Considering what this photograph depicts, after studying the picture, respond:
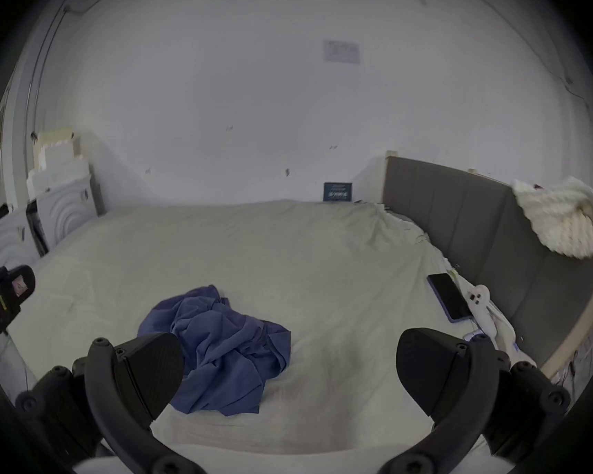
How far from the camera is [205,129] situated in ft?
3.234

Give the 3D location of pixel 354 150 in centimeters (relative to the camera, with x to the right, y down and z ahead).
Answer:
(35.3, -52.0, 107.4)

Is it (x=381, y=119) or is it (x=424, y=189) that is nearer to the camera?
(x=424, y=189)

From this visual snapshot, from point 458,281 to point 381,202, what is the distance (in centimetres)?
84.0

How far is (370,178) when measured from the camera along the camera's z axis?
114.5 centimetres

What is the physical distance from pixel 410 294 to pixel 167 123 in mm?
1503

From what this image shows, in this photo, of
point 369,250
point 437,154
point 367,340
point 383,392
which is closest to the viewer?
point 383,392

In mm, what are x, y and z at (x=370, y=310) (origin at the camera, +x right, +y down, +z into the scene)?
(162, 162, 393)

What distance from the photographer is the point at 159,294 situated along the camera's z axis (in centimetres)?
41.4

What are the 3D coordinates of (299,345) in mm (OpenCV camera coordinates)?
(6, 202, 328)

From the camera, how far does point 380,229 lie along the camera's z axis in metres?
0.740

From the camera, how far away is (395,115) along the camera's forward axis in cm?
96.8

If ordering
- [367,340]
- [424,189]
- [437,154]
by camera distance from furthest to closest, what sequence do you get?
1. [437,154]
2. [424,189]
3. [367,340]

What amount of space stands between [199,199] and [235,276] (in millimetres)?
899

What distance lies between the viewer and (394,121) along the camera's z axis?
0.984 metres

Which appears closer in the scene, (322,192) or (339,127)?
(339,127)

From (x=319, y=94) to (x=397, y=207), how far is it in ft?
2.519

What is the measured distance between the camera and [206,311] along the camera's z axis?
1.048ft

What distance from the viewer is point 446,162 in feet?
3.553

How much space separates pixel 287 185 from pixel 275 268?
2.429 ft

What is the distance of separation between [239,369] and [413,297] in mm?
412

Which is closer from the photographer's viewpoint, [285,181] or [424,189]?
[424,189]

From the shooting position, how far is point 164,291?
42.3 centimetres
